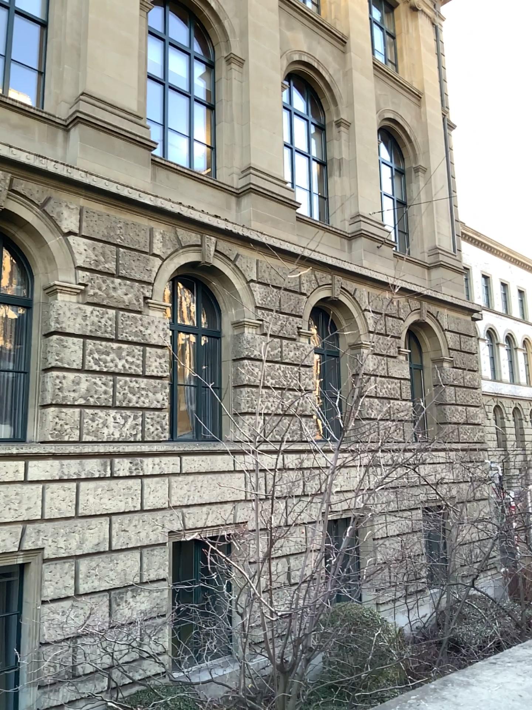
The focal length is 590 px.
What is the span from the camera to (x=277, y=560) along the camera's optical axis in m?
2.00

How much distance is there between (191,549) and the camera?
251 cm

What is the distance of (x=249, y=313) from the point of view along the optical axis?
2.15m

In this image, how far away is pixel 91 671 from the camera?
229cm

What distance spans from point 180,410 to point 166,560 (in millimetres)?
641

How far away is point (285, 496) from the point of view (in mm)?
2055

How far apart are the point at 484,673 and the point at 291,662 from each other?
66 centimetres

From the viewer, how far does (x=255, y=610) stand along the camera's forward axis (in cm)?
204

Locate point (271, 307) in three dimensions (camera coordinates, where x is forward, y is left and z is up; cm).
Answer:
(217, -2, 15)

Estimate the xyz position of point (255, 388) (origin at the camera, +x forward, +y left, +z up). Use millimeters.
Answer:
(2146, 36, -149)

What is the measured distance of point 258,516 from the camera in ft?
7.66

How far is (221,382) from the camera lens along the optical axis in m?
2.15

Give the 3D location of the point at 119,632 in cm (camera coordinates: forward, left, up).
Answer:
(235, 58, -114)

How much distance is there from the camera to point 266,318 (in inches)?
85.0
